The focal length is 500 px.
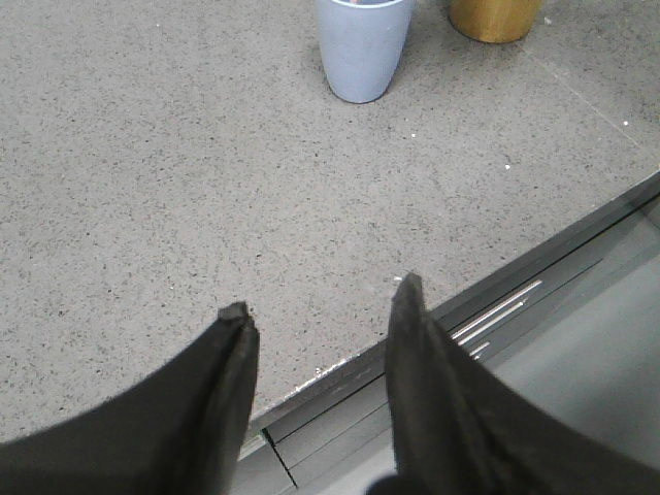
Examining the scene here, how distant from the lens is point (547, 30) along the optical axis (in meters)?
0.493

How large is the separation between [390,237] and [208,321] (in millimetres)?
142

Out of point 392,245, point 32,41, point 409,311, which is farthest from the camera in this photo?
point 32,41

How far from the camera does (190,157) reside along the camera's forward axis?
416 millimetres

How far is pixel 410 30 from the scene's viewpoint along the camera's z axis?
0.496m

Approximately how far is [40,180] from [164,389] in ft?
1.277

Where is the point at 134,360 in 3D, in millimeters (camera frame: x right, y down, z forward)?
(-127, 88, 329)

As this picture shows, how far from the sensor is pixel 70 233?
1.245 feet

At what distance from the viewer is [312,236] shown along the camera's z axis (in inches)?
14.79

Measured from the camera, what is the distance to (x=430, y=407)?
93 millimetres

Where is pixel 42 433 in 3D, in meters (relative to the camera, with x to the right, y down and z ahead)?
(-0.037, 0.027, 0.066)

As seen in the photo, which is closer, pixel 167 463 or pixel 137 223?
pixel 167 463

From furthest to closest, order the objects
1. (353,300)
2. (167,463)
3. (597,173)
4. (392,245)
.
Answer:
(597,173)
(392,245)
(353,300)
(167,463)

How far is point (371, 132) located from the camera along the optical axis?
0.428 meters

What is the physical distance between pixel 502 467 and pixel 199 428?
43mm

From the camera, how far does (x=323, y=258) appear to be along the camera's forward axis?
0.366 m

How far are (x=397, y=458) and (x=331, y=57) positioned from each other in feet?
1.135

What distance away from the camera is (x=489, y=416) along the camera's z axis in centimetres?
7.4

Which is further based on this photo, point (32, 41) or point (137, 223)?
point (32, 41)

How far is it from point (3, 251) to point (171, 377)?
35.9 centimetres

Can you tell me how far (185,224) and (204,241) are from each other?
0.023 m

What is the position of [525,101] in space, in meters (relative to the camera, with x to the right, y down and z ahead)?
(0.170, -0.107, 0.444)

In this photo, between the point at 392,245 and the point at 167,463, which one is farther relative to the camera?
the point at 392,245
